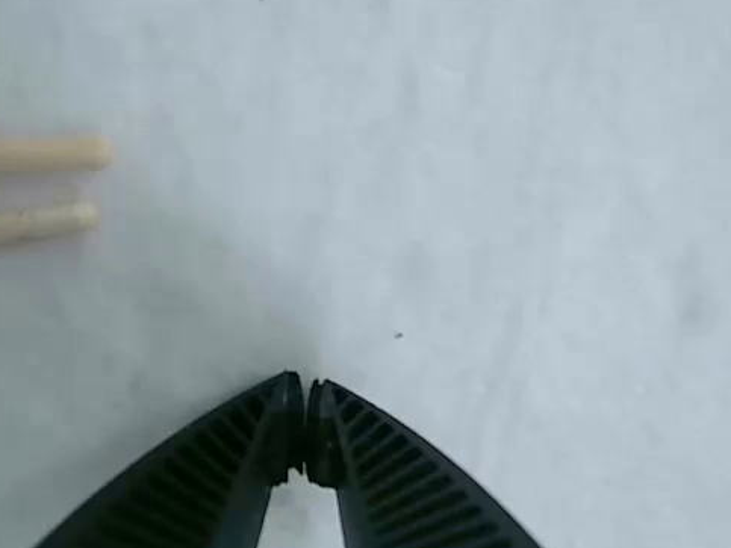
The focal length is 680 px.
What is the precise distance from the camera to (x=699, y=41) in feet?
0.533

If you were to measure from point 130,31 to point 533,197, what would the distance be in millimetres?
92

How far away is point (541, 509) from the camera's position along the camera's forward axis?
165 millimetres

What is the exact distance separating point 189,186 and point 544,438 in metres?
0.100

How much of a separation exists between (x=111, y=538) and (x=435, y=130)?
0.335 feet

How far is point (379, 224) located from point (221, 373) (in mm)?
46

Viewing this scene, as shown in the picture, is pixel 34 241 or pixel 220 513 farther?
pixel 34 241

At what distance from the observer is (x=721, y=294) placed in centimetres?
17.2

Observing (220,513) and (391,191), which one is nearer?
(220,513)

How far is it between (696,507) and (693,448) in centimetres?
1.6

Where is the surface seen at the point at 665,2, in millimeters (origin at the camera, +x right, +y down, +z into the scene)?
(68, -61, 159)

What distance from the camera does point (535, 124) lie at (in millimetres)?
155

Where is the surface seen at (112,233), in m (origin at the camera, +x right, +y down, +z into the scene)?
(-0.049, -0.008, 0.131)

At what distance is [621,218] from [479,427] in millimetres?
59

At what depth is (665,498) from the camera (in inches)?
6.83

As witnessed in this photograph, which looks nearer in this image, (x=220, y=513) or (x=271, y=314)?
(x=220, y=513)

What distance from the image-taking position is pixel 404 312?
0.495 feet

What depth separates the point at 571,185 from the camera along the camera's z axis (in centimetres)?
15.9

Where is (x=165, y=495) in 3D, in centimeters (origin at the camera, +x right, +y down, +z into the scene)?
(-2.7, 3.0, 9.3)

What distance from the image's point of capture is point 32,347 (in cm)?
13.0

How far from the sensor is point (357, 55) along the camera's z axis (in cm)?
14.1
